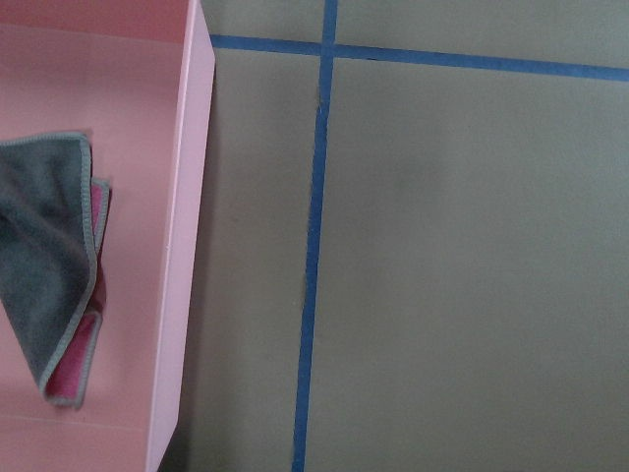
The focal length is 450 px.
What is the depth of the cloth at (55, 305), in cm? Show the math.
Physical size ≈ 21.1 cm
Opposite edges: (55, 133), (55, 404)
Apparent size = 404 − 133 = 271 px
Distance from the camera = focal length × physical size / apparent size = 450 × 21.1 / 271 = 35.0 cm
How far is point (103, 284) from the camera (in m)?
0.358
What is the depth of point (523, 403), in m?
0.369
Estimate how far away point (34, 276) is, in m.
0.332
